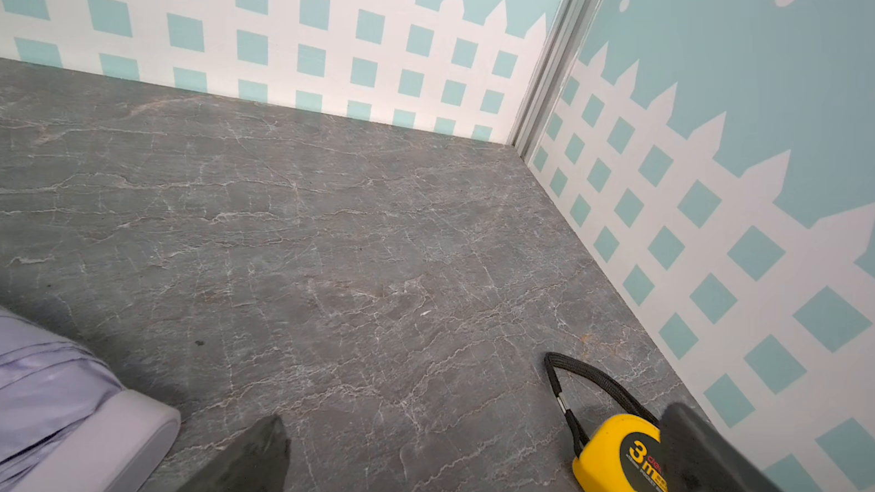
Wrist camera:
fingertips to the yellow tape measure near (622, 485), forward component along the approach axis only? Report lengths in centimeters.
approximately 5.3 cm
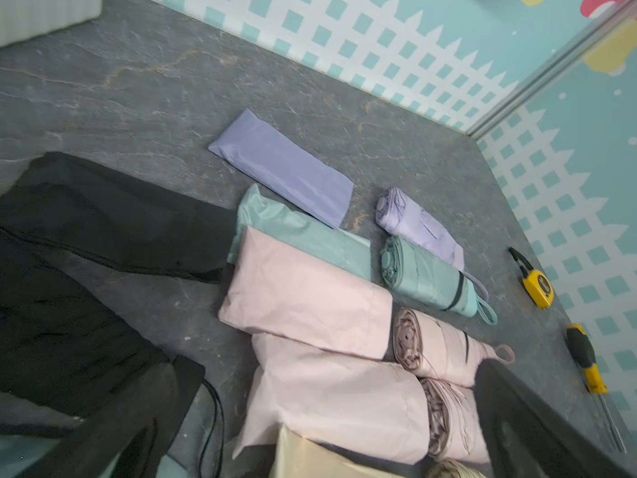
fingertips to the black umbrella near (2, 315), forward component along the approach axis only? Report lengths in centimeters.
approximately 6.4 cm
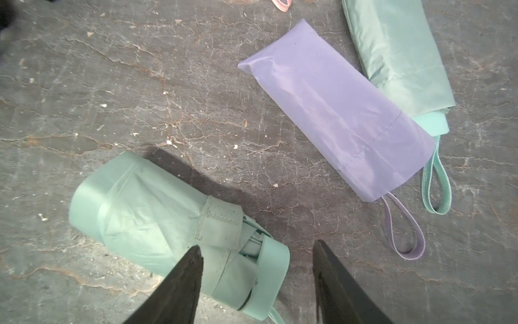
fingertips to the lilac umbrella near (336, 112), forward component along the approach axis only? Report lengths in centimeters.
approximately 9.8 cm
